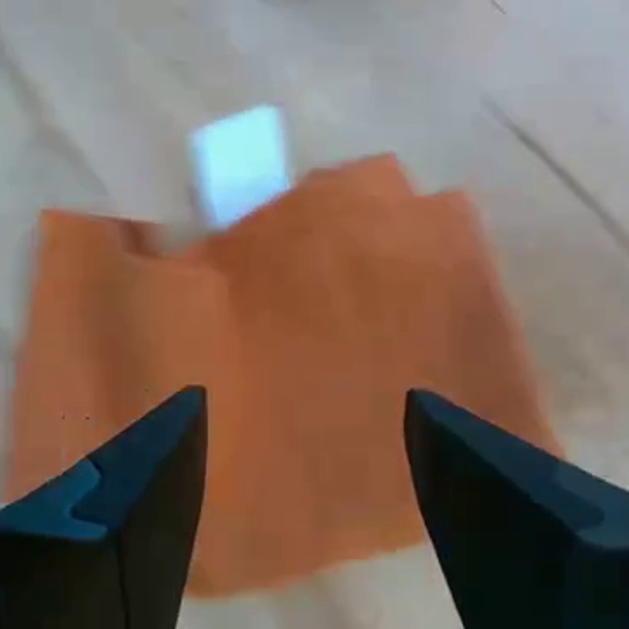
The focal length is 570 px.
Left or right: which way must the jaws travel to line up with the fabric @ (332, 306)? Right.
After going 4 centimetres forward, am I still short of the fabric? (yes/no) Yes.
